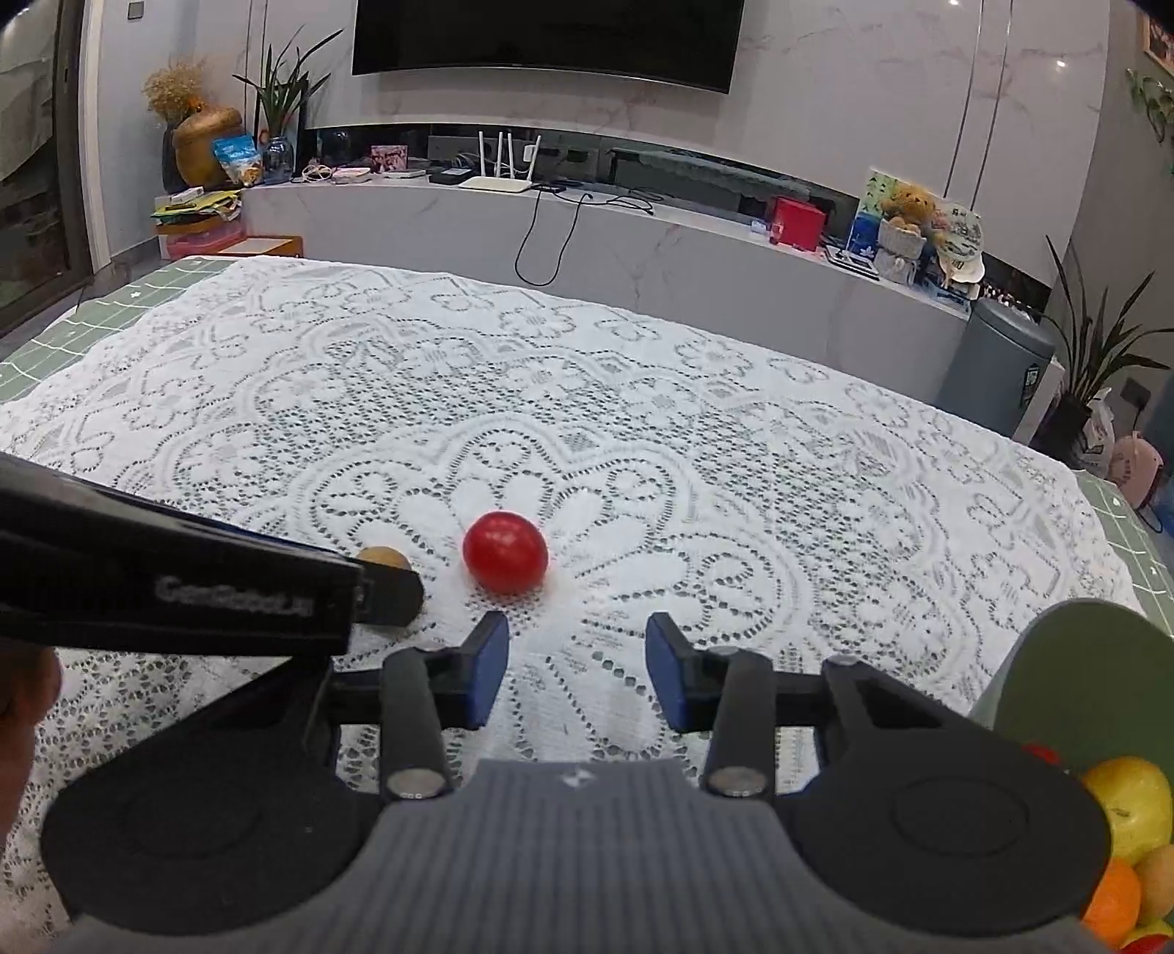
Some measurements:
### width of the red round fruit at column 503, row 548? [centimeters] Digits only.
2.9

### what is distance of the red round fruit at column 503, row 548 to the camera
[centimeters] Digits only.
19.5

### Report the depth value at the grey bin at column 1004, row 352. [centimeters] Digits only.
98.0

